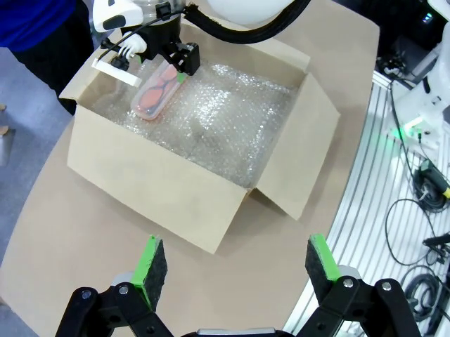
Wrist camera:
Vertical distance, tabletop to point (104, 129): 0.092m
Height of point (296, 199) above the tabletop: 0.058m
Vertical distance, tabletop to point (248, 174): 0.020m
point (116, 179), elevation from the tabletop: 0.049m
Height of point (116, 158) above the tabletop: 0.071m
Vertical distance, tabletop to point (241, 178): 0.015m
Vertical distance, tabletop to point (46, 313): 0.000m
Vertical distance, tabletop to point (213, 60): 0.022m
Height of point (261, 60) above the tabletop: 0.072m
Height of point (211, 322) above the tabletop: 0.000m
